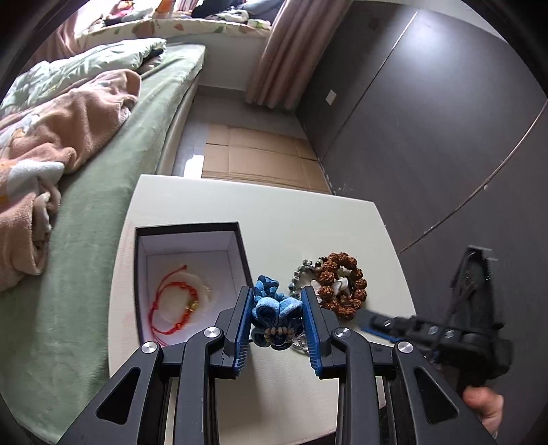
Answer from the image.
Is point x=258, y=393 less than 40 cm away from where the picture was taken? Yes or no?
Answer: Yes
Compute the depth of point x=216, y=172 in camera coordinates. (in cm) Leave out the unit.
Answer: 90.6
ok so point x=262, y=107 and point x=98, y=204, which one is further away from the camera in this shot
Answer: point x=262, y=107
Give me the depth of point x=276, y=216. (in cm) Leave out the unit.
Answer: 29.8
